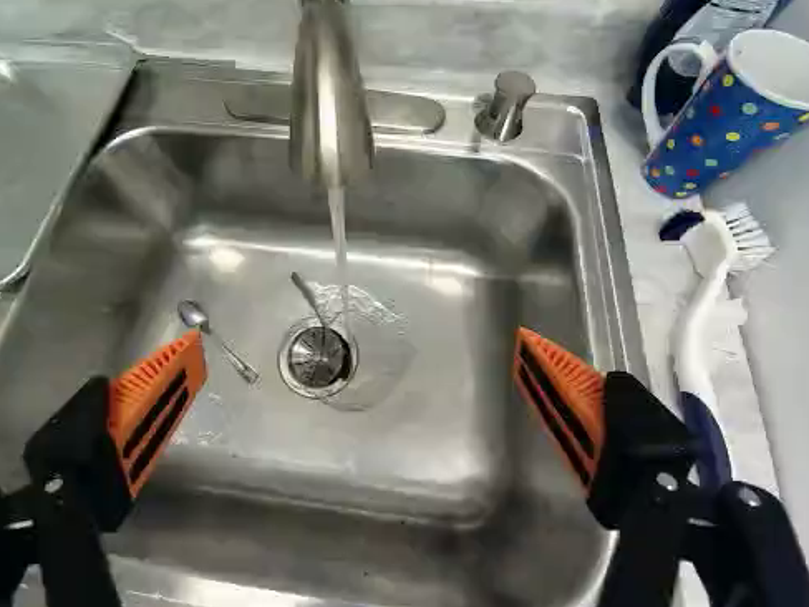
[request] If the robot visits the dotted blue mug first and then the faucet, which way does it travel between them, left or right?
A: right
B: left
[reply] B
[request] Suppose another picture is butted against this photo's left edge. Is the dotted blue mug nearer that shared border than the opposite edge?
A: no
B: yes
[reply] A
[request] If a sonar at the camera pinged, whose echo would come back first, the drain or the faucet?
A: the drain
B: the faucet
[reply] B
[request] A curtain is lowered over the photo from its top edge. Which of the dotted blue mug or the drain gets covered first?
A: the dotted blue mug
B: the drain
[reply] A
